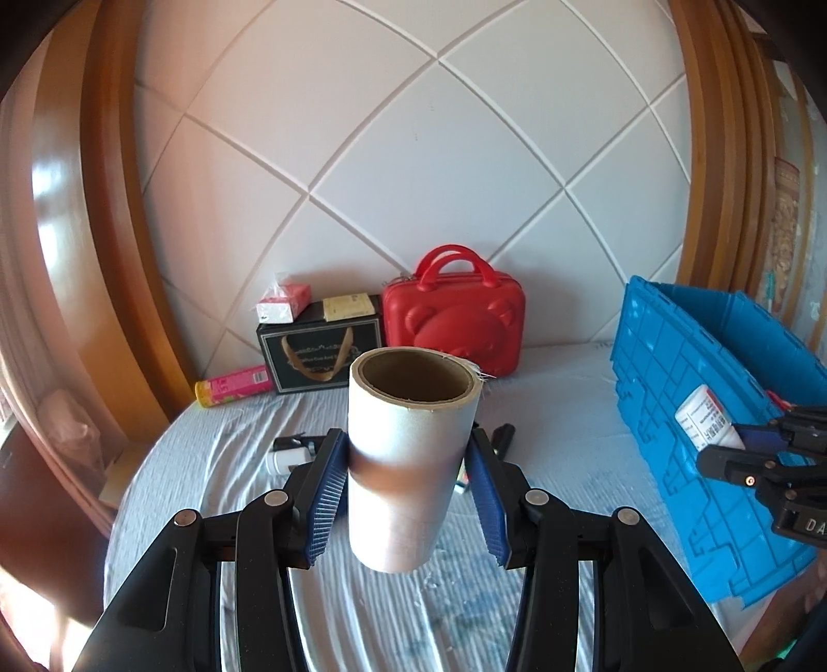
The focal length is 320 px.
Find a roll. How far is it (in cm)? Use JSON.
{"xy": [408, 466], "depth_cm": 9.5}
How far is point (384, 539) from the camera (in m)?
0.114
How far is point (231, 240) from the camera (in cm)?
65.4
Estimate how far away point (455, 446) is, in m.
0.099
